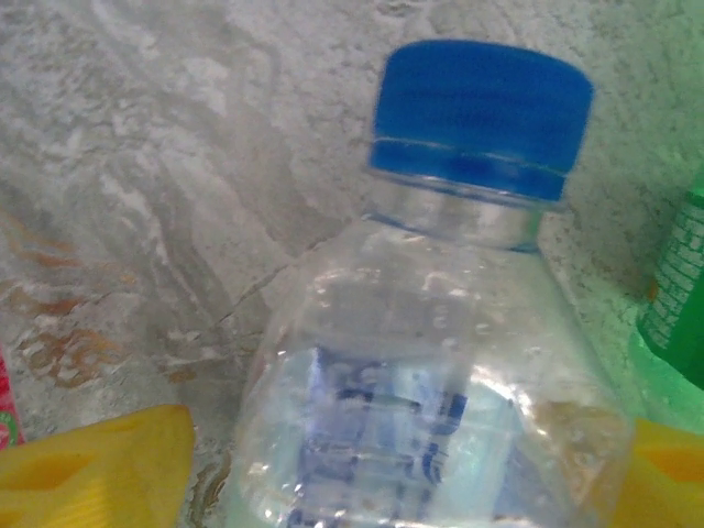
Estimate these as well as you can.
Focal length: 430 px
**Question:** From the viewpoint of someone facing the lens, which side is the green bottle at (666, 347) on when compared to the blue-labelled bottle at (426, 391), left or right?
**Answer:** left

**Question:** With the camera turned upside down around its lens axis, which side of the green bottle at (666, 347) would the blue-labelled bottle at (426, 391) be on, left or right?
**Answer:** right

